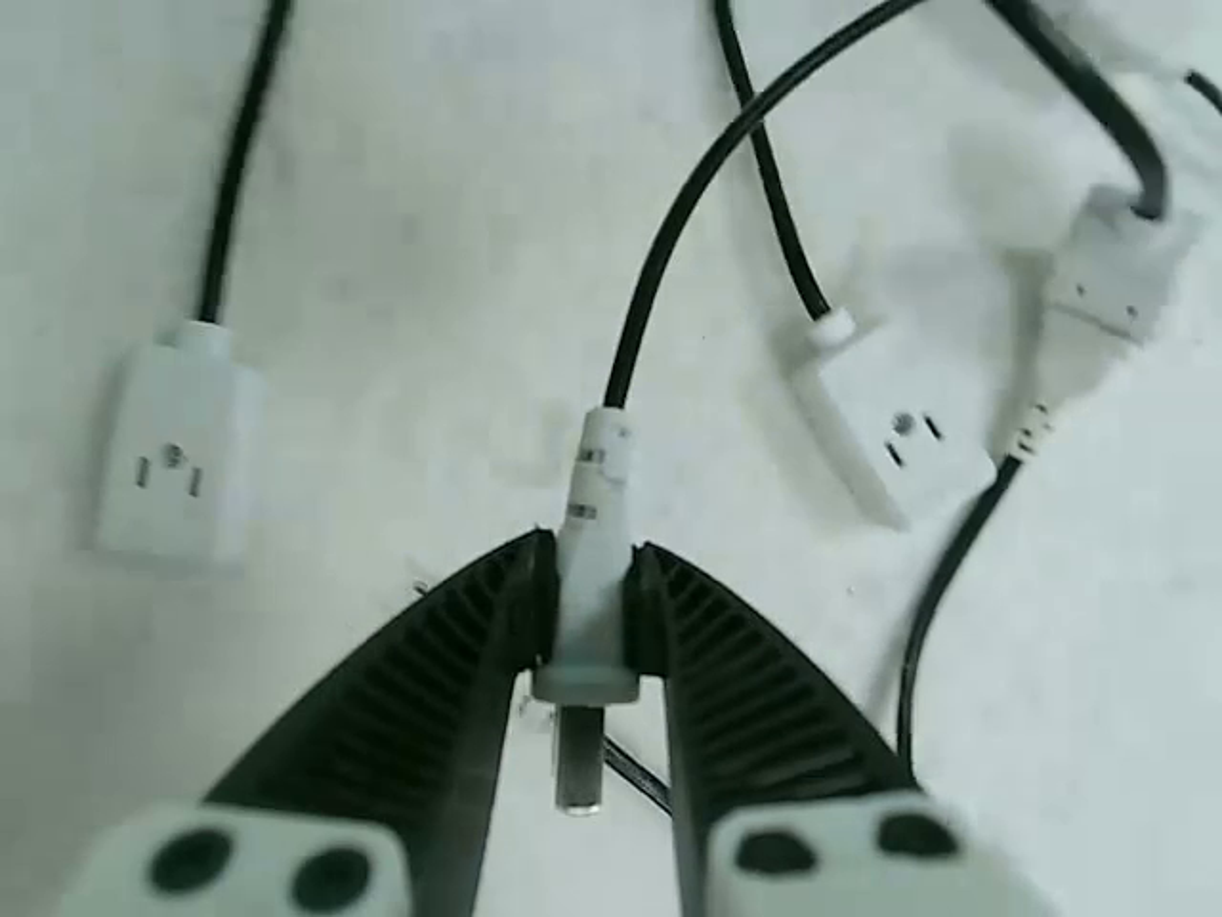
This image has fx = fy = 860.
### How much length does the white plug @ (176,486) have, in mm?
about 58 mm

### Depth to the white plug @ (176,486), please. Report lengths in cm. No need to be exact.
about 21 cm

